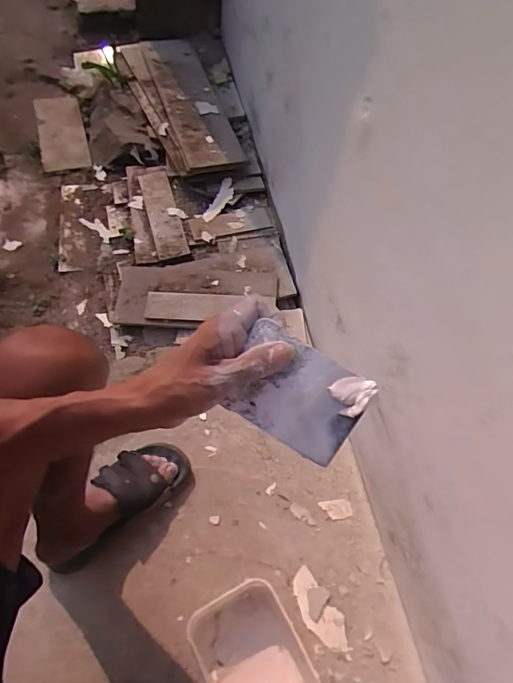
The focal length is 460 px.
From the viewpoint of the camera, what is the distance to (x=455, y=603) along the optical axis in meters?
0.594

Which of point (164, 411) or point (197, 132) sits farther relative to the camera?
point (197, 132)

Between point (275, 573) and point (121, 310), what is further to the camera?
point (121, 310)

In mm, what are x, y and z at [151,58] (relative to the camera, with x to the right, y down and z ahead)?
(-343, -925, 1502)

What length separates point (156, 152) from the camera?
4.384 feet

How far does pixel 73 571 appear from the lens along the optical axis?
75.6cm

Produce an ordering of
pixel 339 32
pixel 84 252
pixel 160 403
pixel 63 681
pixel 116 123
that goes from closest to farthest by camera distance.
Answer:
pixel 160 403 < pixel 63 681 < pixel 339 32 < pixel 84 252 < pixel 116 123

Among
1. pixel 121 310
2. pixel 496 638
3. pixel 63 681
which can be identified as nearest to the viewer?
pixel 496 638

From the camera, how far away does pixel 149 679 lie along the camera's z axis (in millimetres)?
688

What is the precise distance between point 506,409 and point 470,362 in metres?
0.061

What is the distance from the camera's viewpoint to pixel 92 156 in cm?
138.4

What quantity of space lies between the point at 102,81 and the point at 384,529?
1.590 meters

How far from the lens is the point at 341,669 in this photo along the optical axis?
0.698 m

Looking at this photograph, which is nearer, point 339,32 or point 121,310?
point 339,32

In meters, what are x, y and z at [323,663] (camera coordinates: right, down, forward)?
(0.103, 0.494, 0.701)

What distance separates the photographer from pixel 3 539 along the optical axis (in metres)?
0.458

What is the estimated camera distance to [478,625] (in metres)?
0.552

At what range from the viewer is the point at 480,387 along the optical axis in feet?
1.627

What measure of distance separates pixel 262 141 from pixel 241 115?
0.121 meters

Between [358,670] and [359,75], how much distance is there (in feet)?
3.698

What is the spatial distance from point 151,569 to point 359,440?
416 millimetres

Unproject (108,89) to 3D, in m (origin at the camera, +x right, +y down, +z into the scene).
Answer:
(-0.482, -0.823, 1.498)

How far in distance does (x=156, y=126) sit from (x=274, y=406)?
4.075 ft
